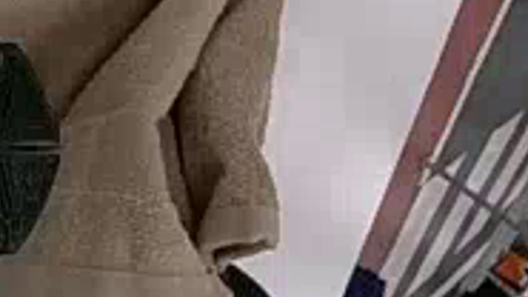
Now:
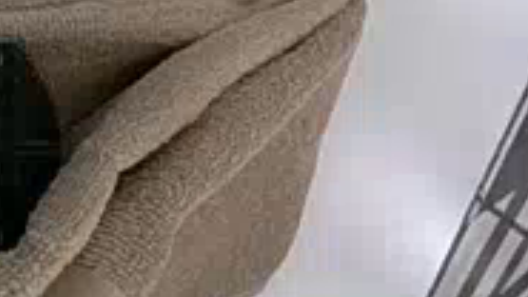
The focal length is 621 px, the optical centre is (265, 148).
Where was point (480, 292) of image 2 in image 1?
[434, 254]
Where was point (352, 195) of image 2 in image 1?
[287, 142]
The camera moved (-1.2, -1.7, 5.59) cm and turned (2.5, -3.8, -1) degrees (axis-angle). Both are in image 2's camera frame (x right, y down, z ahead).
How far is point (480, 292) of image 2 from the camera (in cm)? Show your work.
In image 1: (434, 254)
Lens distortion: small
Corrected for the turn = (434, 254) rotated by (-2.5, 3.8, 1) degrees = (479, 288)
Shift in y = 288 - 292 = -4 px, too small to triangulate
Estimated depth: about 564.8 cm
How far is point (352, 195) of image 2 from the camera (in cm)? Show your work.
In image 1: (287, 142)
Lens distortion: small
Corrected for the turn = (287, 142) rotated by (-2.5, 3.8, 1) degrees = (328, 170)
Shift in y = 170 - 195 = -25 px
Pixels from centre = 170 - 148 = 22 px
Depth = (focal length * move down - pixels from centre * move ahead) / shift = (621 * (-1.7) - 22 * 5.59) / (-25) = (-1055.7 - 122.98) / (-25) = -1178.68 / (-25) = 47.1 cm
